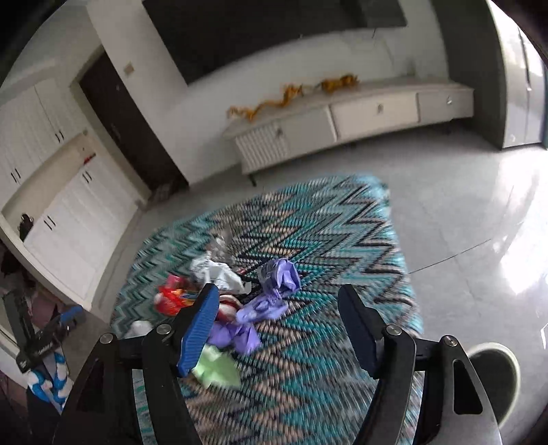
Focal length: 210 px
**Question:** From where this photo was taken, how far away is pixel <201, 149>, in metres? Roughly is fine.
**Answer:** 1.46

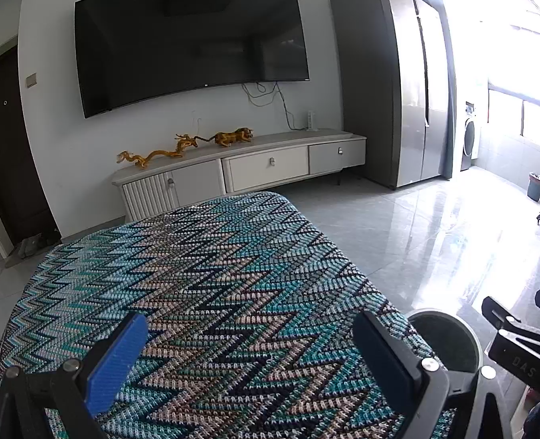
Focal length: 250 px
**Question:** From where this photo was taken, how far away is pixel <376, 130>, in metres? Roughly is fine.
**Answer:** 1.71

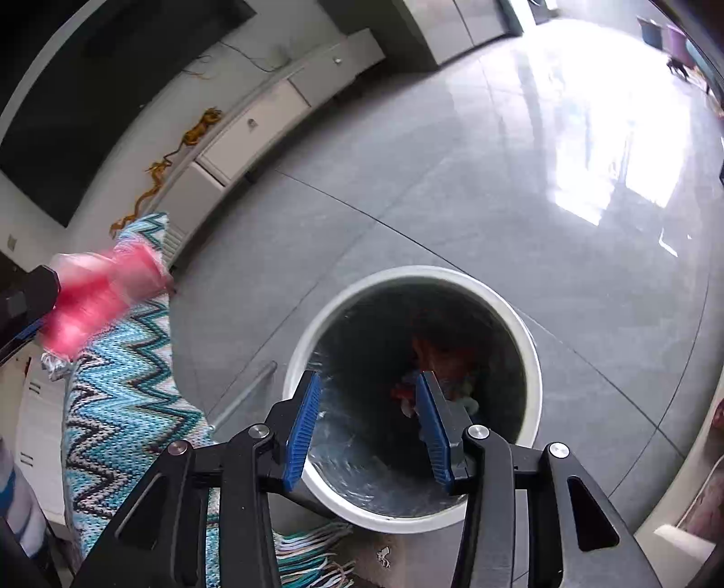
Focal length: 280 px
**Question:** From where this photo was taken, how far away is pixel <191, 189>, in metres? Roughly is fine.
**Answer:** 1.06

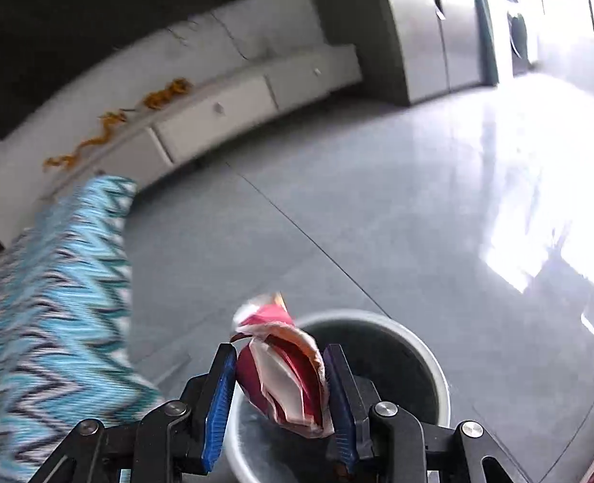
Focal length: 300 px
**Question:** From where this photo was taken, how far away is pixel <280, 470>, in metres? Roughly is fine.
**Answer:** 0.30

